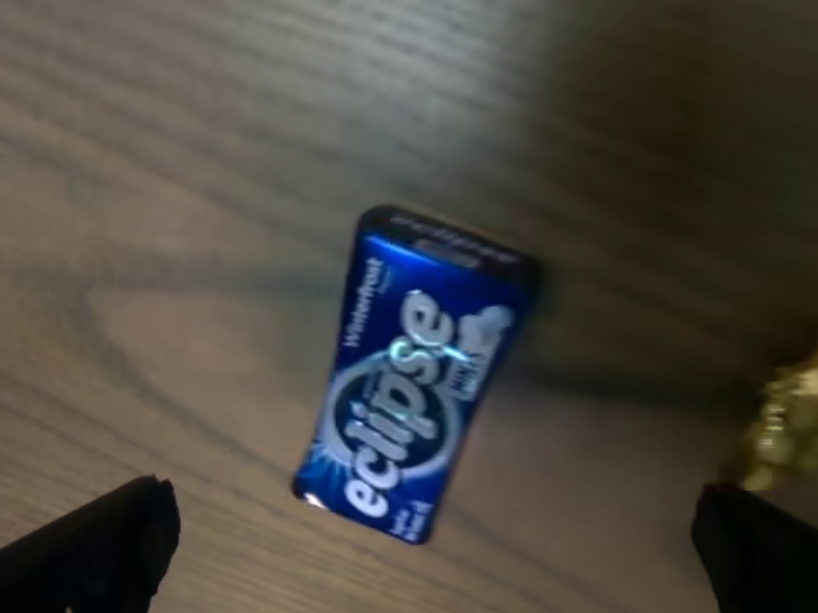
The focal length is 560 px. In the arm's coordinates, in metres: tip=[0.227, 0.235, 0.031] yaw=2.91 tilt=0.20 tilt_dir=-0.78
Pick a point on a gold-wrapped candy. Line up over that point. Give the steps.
Gold-wrapped candy: pixel (803, 431)
Spot straight below the gripper: (464, 408)
Offset right in the picture: about 0.072 m
Offset up in the picture: about -0.001 m
Picture right, in the arm's axes = (cos(yaw), sin(yaw)) = (cos(2.91), sin(2.91)) = (-0.973, 0.230)
Picture up, in the arm's axes = (-sin(yaw), cos(yaw)) = (-0.230, -0.973)
Move = offset right * picture right + offset up * picture up = 0.072 * (-0.973, 0.230) + (-0.001) * (-0.230, -0.973) = (-0.070, 0.018) m
Goal = tip + move = (0.227, 0.235) + (-0.070, 0.018) = (0.157, 0.253) m
Length of the move = sqrt((-0.070)^2 + 0.018^2) = 0.072 m
Lined up to begin with (within 0.02 m)? 0.072 >= 0.02, so no
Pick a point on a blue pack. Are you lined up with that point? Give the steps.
Blue pack: pixel (438, 297)
Spot straight below the gripper: (464, 408)
Offset right in the picture: about -0.006 m
Offset up in the picture: about 0.026 m
Picture right, in the arm's axes = (cos(yaw), sin(yaw)) = (cos(2.91), sin(2.91)) = (-0.973, 0.230)
Picture up, in the arm's axes = (-sin(yaw), cos(yaw)) = (-0.230, -0.973)
Move = offset right * picture right + offset up * picture up = -0.006 * (-0.973, 0.230) + 0.026 * (-0.230, -0.973) = (0.000, -0.027) m
Goal = tip + move = (0.227, 0.235) + (0.000, -0.027) = (0.227, 0.208) m
Length of the move = sqrt(0.000^2 + (-0.027)^2) = 0.027 m
Lined up (within 0.02 m)? 0.027 >= 0.02, so no
